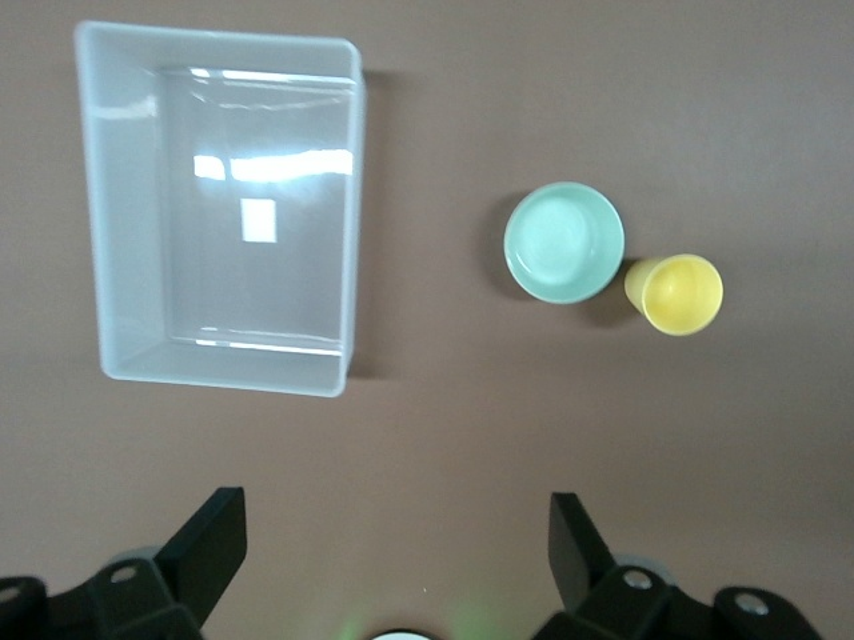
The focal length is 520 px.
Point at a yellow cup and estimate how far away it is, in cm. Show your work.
Location: (677, 294)
Edges: (673, 256), (673, 335)
Apparent size = 335 - 256 = 79 px
Physical size ≈ 7.7 cm
Depth = focal length × physical size / apparent size = 520 × 7.7 / 79 = 50.7 cm
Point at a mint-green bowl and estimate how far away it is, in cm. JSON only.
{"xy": [563, 243], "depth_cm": 56.3}
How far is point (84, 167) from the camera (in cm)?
55.6
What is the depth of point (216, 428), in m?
0.618
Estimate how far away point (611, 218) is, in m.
0.526
